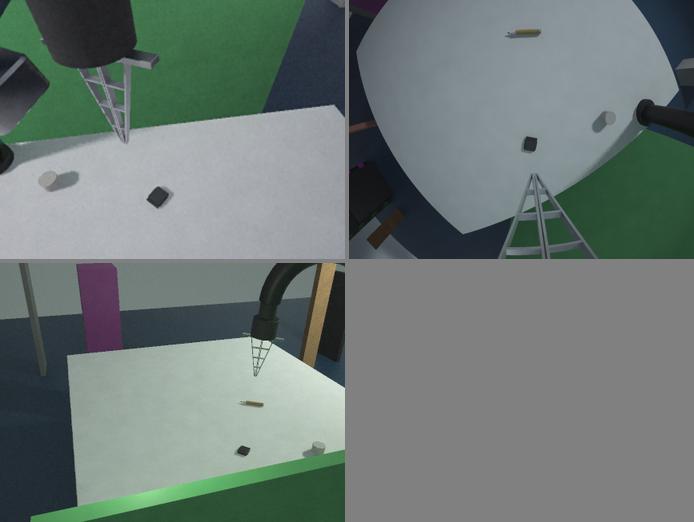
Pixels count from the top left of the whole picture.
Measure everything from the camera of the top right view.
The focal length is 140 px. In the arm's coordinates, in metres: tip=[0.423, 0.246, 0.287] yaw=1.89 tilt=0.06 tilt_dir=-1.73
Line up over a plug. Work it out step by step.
Plug: pixel (530, 143)
Spot straight below the gripper: (531, 127)
Error right in the picture: about -0.004 m
Error up in the picture: about -0.042 m
Picture right, in the arm's axes = (cos(yaw), sin(yaw)) = (cos(1.89), sin(1.89)) = (-0.314, 0.949)
Picture up, in the arm's axes = (-sin(yaw), cos(yaw)) = (-0.949, -0.314)
Move = error right * picture right + error up * picture up = -0.004 * (-0.314, 0.949) + (-0.042) * (-0.949, -0.314) = (0.041, 0.009) m
Target = tip + move = (0.423, 0.246) + (0.041, 0.009) = (0.464, 0.255) m
Length of the move = sqrt(0.041^2 + 0.009^2) = 0.042 m
Already lined up (within 0.02 m)? 0.042 >= 0.02, so no
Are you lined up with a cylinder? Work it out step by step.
Cylinder: pixel (608, 117)
Spot straight below the gripper: (531, 127)
Error right in the picture: about 0.215 m
Error up in the picture: about 0.027 m
Picture right, in the arm's axes = (cos(yaw), sin(yaw)) = (cos(1.89), sin(1.89)) = (-0.314, 0.949)
Picture up, in the arm's axes = (-sin(yaw), cos(yaw)) = (-0.949, -0.314)
Move = error right * picture right + error up * picture up = 0.215 * (-0.314, 0.949) + 0.027 * (-0.949, -0.314) = (-0.093, 0.196) m
Target = tip + move = (0.423, 0.246) + (-0.093, 0.196) = (0.330, 0.442) m
Length of the move = sqrt((-0.093)^2 + 0.196^2) = 0.217 m
Lined up (within 0.02 m)? 0.217 >= 0.02, so no
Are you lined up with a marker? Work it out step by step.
Marker: pixel (526, 31)
Spot straight below the gripper: (531, 127)
Error right in the picture: about 0.000 m
Error up in the picture: about 0.263 m
Picture right, in the arm's axes = (cos(yaw), sin(yaw)) = (cos(1.89), sin(1.89)) = (-0.314, 0.949)
Picture up, in the arm's axes = (-sin(yaw), cos(yaw)) = (-0.949, -0.314)
Move = error right * picture right + error up * picture up = 0.000 * (-0.314, 0.949) + 0.263 * (-0.949, -0.314) = (-0.250, -0.083) m
Target = tip + move = (0.423, 0.246) + (-0.250, -0.083) = (0.173, 0.163) m
Length of the move = sqrt((-0.250)^2 + (-0.083)^2) = 0.263 m
Lined up (within 0.02 m)? 0.263 >= 0.02, so no
